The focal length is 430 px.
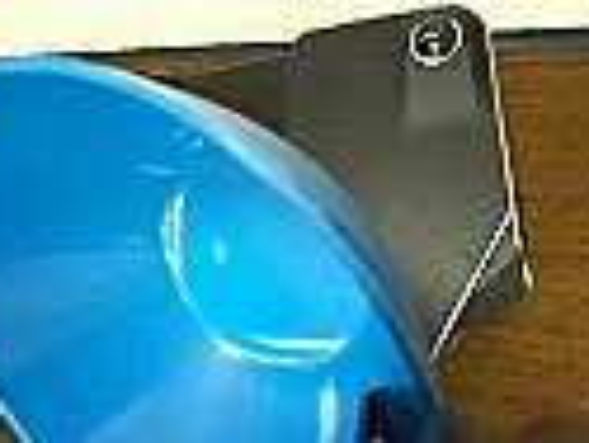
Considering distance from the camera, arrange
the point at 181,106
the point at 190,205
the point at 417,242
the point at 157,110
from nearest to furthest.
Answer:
1. the point at 181,106
2. the point at 157,110
3. the point at 190,205
4. the point at 417,242

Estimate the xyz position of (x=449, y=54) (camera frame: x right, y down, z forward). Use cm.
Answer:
(16.4, -17.7, 43.6)

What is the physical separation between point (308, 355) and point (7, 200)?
126mm

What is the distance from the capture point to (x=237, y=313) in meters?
0.192

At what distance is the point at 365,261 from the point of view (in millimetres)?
88

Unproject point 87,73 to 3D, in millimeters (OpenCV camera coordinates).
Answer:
(-50, -36, 108)

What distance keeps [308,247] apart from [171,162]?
60 millimetres

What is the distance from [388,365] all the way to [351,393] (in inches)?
1.04

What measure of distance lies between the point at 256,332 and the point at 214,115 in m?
0.117

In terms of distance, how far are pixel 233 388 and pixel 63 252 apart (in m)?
0.090

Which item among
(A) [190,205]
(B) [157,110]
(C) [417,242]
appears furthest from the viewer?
(C) [417,242]

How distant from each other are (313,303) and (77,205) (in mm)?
98

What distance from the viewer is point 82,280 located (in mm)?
182

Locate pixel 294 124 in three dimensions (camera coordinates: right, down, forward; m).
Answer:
(0.001, -0.110, 0.487)

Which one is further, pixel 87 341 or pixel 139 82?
pixel 87 341

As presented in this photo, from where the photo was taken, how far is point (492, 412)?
0.521 m

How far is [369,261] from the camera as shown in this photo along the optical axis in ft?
0.296

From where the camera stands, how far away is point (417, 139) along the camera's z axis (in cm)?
43.2

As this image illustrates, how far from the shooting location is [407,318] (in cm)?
9.7

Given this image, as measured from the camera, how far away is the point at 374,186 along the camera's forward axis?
1.434ft

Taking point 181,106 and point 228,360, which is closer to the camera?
point 181,106

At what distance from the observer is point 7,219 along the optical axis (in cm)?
16.4

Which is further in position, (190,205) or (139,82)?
(190,205)
